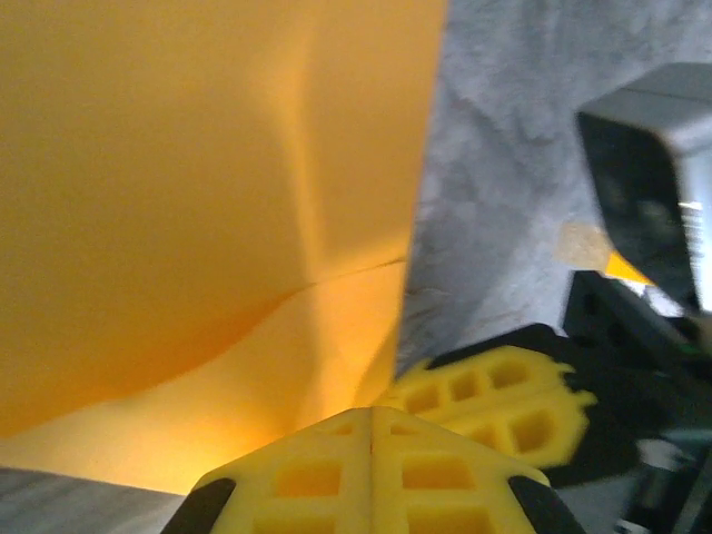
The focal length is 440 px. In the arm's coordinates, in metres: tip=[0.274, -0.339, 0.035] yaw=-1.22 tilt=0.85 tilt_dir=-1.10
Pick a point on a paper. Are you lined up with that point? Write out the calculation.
Paper: at (201, 200)
Where the gripper would land, going straight down: (307, 395)
Offset right in the image ≈ -0.021 m
Offset up in the image ≈ 0.050 m
Image right, in the arm's axes = (cos(yaw), sin(yaw)) = (cos(-1.22), sin(-1.22)) = (0.344, -0.939)
Image up, in the arm's axes = (-sin(yaw), cos(yaw)) = (0.939, 0.344)
Move = offset right × image right + offset up × image up = -0.021 × (0.344, -0.939) + 0.050 × (0.939, 0.344) = (0.040, 0.037) m
Goal = tip + move = (0.274, -0.339) + (0.040, 0.037) = (0.314, -0.302) m
Distance to move = √(0.040² + 0.037²) = 0.054 m
Lined up (within 0.02 m)? 0.054 ≥ 0.02, so no
